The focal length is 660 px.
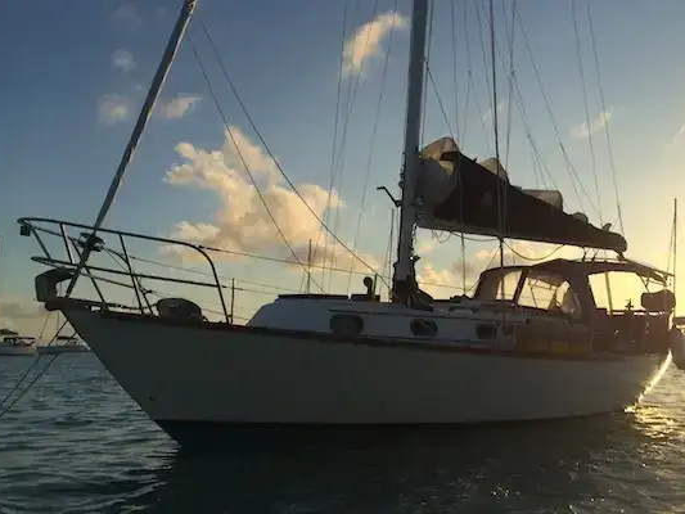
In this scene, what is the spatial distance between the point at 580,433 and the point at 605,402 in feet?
6.40

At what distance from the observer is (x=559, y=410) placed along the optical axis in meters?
12.7

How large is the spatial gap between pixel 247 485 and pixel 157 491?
1077mm

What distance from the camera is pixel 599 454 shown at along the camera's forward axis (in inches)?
422

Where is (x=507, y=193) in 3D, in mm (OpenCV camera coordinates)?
(3406, -1316, 13637)

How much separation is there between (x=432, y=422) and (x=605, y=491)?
323 centimetres

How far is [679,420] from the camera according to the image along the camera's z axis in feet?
51.3

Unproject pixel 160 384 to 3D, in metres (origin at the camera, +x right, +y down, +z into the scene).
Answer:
(-2.63, 1.85, 9.64)

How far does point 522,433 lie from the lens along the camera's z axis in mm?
11905

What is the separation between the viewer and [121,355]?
948 cm

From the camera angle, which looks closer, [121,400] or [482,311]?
[482,311]

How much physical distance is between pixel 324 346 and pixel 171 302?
231 centimetres

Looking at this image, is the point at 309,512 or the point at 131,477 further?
the point at 131,477

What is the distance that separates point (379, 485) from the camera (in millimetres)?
8295

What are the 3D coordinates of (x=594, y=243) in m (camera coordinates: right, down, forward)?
(5.81, -0.31, 15.15)

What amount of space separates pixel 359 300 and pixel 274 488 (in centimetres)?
470

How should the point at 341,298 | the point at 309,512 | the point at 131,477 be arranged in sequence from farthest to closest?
1. the point at 341,298
2. the point at 131,477
3. the point at 309,512

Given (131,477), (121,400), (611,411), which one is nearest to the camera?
(131,477)

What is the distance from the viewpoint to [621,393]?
14.5 m

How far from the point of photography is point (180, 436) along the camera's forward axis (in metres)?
9.96

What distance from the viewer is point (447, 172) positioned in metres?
13.2

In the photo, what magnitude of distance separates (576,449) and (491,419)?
146cm

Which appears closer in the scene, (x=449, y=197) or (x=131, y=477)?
(x=131, y=477)
